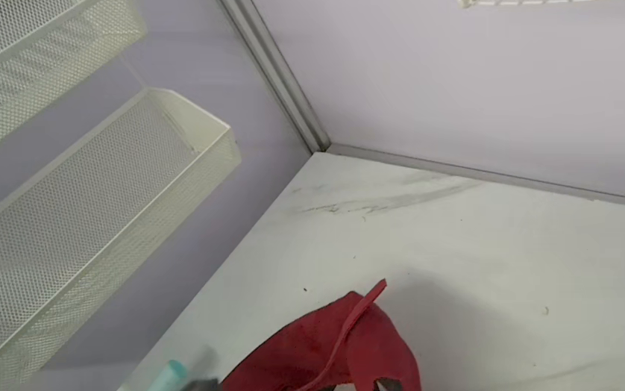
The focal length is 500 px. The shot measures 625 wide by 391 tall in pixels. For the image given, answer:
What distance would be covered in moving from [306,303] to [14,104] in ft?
1.082

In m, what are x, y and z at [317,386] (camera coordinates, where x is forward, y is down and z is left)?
(0.468, 0.149, -0.010)

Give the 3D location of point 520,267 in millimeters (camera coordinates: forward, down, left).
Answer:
(486, 68, -209)

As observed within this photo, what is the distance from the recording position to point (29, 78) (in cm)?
46.0

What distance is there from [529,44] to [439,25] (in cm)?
10.1

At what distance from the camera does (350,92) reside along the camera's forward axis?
0.697 metres

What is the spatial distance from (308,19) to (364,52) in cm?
8.7

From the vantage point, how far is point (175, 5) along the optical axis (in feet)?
2.203

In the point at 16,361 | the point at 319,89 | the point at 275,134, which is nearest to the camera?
the point at 16,361

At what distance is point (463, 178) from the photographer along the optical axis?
23.73 inches

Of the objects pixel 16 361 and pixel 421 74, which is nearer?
pixel 16 361

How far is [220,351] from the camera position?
632 mm

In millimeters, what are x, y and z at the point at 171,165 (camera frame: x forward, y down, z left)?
(673, -40, 165)

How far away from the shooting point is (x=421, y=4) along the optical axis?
1.618ft

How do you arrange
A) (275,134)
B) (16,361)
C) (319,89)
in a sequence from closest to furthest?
(16,361), (319,89), (275,134)

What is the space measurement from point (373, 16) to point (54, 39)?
29.9cm

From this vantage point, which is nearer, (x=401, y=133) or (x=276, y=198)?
(x=401, y=133)

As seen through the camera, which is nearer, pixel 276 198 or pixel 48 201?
pixel 48 201

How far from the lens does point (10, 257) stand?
59.5cm

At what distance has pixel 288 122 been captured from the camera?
0.815 m

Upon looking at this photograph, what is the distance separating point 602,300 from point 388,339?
0.654 ft

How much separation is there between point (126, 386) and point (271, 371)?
0.266m

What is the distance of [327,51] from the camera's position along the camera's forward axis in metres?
0.665
